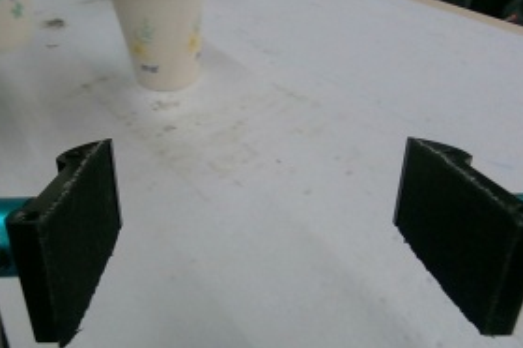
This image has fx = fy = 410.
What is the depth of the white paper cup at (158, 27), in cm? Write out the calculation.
True span ≈ 5.5 cm
Edge pixels: (122, 27), (198, 27)
Span in the image = 198 − 122 = 76 px
Depth = focal length × true span / span in the image = 410 × 5.5 / 76 = 29.7 cm
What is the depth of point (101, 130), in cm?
29.2
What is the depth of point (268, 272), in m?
0.204
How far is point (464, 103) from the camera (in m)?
0.304
